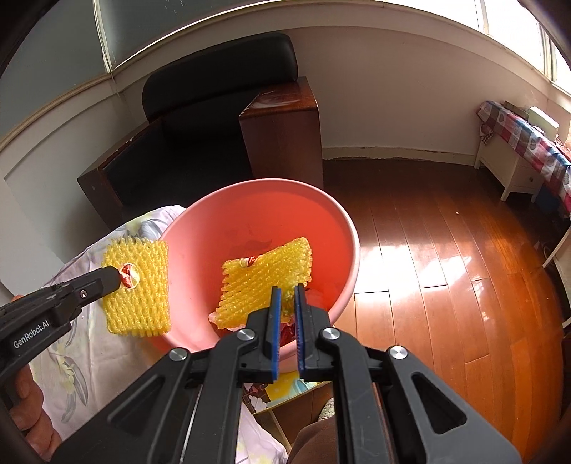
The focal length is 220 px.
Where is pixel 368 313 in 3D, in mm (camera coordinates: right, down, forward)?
(260, 246, 631)

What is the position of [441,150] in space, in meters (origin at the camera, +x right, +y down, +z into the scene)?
(1.024, -0.559, 1.102)

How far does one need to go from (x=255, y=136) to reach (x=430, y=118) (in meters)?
1.162

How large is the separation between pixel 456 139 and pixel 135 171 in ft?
5.859

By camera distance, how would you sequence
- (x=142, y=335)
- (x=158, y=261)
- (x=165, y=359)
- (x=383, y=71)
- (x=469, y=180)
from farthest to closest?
1. (x=469, y=180)
2. (x=383, y=71)
3. (x=158, y=261)
4. (x=142, y=335)
5. (x=165, y=359)

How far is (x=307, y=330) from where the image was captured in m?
0.082

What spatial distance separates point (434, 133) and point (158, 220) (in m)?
1.470

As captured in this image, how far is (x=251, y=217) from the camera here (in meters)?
0.315

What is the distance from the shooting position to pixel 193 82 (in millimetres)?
773

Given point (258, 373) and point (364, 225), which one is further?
point (364, 225)

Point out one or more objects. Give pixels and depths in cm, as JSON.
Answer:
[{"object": "pink plastic basin", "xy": [250, 214], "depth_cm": 31.0}]

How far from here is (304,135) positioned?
45.8 centimetres

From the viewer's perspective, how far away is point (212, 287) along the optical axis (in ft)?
1.060

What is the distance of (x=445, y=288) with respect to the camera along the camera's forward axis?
618 mm

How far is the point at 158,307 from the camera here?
13.3 cm

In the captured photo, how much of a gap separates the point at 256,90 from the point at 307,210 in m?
0.793

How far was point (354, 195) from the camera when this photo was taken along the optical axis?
3.375 ft

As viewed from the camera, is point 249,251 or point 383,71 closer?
point 249,251
